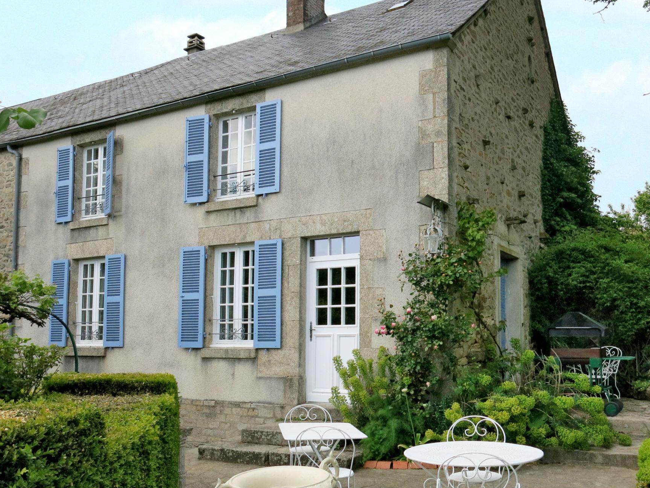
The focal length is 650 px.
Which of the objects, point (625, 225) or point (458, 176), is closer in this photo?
point (458, 176)

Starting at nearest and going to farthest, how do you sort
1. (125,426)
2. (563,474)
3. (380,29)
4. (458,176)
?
1. (125,426)
2. (563,474)
3. (458,176)
4. (380,29)

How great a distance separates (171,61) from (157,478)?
11.1m

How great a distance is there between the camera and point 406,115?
7917mm

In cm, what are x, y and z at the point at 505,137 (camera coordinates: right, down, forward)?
(270, -159, 975)

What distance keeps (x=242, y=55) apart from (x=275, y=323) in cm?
536

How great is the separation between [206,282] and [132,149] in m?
2.71

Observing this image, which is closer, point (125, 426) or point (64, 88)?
point (125, 426)

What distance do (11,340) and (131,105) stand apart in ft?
20.6

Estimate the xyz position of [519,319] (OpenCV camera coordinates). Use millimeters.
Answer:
(2942, 1144, 9830)

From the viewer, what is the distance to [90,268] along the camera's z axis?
10840 mm

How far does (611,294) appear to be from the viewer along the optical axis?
9603 millimetres

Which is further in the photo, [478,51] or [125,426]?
[478,51]

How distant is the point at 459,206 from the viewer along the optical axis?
7792mm

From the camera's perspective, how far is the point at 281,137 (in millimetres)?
8912

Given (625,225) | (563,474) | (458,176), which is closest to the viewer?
(563,474)

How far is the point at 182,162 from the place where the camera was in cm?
979

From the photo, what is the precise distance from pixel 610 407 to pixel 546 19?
24.8ft

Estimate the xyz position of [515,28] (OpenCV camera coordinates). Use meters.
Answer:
(3.08, -3.47, 10.56)

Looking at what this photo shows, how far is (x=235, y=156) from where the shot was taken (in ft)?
31.4

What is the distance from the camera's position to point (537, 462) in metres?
6.61

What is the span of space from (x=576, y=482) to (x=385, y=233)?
3.43 m

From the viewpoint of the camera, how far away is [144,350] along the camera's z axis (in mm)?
9701
